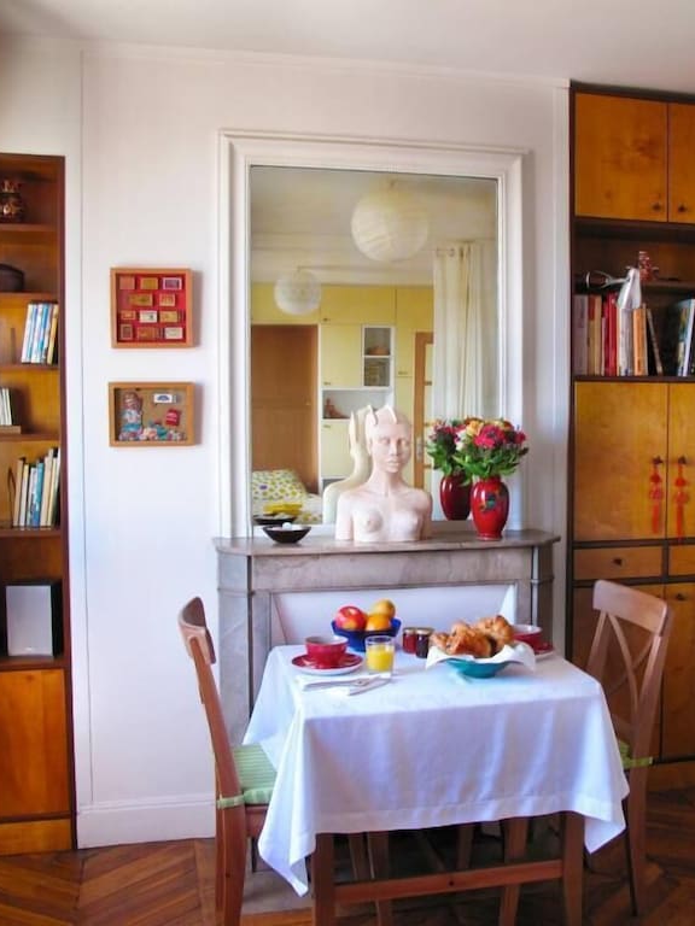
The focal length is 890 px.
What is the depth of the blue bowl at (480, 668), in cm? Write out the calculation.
Opposite edges: (444, 663), (504, 669)
True size ≈ 15.3 cm
Apparent size = √((504 − 444)² + (669 − 663)²) = 60 px
Distance from the camera = focal length × true size ÷ apparent size = 890 × 15.3 ÷ 60 = 226.9 cm
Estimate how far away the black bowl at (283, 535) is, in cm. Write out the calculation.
Opposite edges: (262, 530), (310, 530)
True size ≈ 15.1 cm
Apparent size = 310 − 262 = 48 px
Distance from the camera = focal length × true size ÷ apparent size = 890 × 15.1 ÷ 48 = 280.0 cm
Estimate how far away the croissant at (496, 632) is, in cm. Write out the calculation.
Opposite edges: (482, 617), (502, 649)
True size ≈ 10.0 cm
Apparent size = √((502 − 482)² + (649 − 617)²) = 38 px
Distance from the camera = focal length × true size ÷ apparent size = 890 × 10.0 ÷ 38 = 234.2 cm
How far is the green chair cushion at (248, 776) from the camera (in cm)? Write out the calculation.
Opposite edges: (246, 744), (246, 805)
True size ≈ 16.0 cm
Apparent size = 805 − 744 = 61 px
Distance from the camera = focal length × true size ÷ apparent size = 890 × 16.0 ÷ 61 = 233.4 cm
